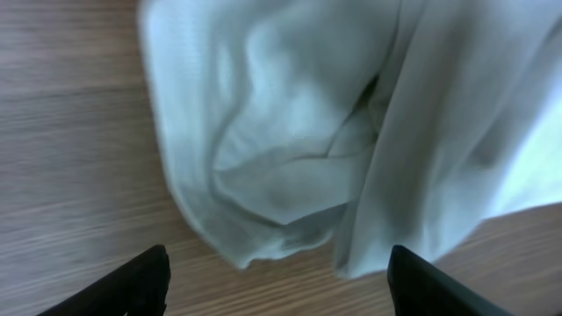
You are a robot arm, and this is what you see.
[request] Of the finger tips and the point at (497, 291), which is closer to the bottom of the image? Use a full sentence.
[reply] The point at (497, 291) is nearer the bottom of the image than the finger tips.
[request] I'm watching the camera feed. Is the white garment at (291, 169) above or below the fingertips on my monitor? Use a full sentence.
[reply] In the image, the white garment at (291, 169) is above the fingertips.
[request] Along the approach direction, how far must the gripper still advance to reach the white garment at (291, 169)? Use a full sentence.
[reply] To be level with the white garment, the gripper must still advance 5.7 cm.
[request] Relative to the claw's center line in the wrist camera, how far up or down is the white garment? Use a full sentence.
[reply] In tool coordinates, the vertical delta from the gripper's pointing axis to the white garment is 0.3 cm up.
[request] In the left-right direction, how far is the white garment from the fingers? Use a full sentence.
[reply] To be in line with the white garment, the fingertips should slide 0.6 cm to the right.
